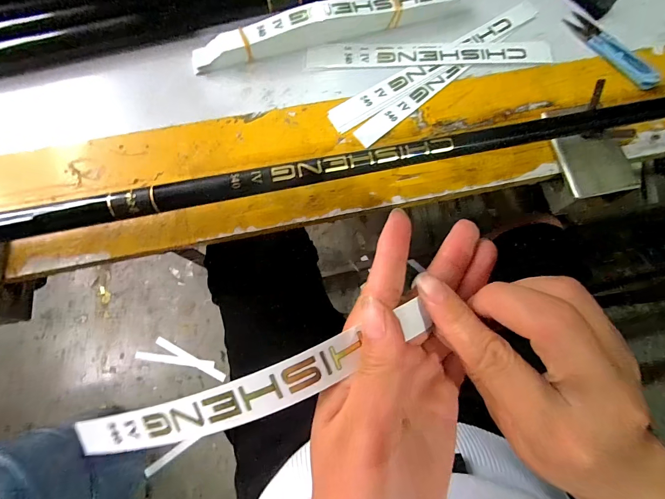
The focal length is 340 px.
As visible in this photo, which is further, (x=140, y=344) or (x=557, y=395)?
(x=140, y=344)

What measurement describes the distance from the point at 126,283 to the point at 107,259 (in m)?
0.818

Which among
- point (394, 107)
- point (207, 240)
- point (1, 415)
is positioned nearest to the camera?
point (207, 240)

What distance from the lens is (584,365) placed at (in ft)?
0.425

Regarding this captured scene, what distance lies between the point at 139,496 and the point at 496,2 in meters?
1.199

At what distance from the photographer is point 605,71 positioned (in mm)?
308

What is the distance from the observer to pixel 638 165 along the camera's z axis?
847 mm

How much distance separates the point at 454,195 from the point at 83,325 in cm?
106.8

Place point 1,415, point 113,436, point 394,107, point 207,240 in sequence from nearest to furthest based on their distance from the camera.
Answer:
1. point 113,436
2. point 207,240
3. point 394,107
4. point 1,415

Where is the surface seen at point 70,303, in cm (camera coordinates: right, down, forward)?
(-73.8, 15.2, 94.8)

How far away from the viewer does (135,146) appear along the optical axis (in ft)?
0.964

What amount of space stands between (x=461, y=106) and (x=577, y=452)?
0.274 metres

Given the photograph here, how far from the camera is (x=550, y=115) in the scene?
0.962 ft

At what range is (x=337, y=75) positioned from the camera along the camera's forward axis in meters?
0.314

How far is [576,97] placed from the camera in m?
0.301

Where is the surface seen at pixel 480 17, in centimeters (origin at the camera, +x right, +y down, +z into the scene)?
(14.3, -22.5, 32.6)

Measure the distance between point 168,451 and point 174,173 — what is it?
35.44 inches

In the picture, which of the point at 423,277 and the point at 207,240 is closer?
the point at 423,277

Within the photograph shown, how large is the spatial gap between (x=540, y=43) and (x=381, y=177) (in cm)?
20.9

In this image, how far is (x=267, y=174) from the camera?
250 millimetres

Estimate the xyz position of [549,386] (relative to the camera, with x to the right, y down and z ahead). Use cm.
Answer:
(9.0, 5.7, 13.9)

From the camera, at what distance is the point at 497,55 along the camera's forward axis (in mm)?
315

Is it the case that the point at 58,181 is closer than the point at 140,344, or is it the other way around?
the point at 58,181
